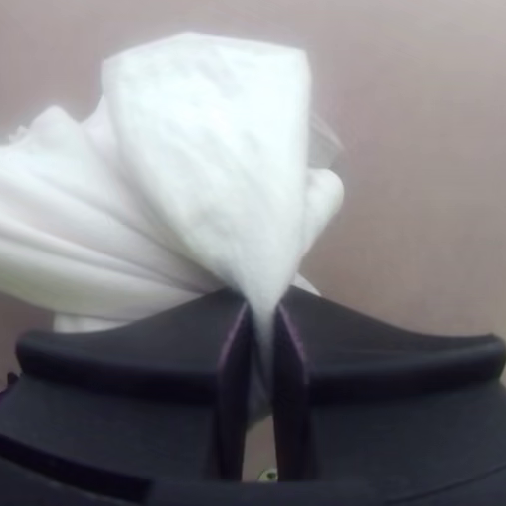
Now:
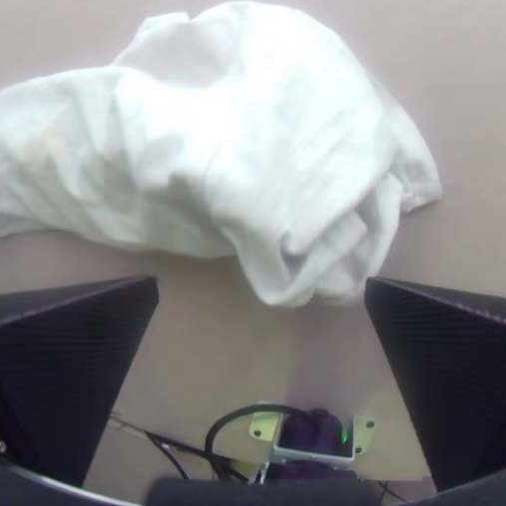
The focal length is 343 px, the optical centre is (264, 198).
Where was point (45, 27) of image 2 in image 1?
[94, 39]
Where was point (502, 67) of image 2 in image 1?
out of view
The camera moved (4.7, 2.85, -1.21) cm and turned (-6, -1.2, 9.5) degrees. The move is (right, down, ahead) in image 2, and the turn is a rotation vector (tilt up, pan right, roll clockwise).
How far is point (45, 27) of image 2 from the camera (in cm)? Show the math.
Same point in image 1: (94, 39)
Lens distortion: too large to triangulate
Estimated depth ≈ 25.8 cm
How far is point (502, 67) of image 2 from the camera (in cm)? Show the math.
Same point in image 1: out of view, so can't triangulate
Estimated depth ≈ 19.1 cm
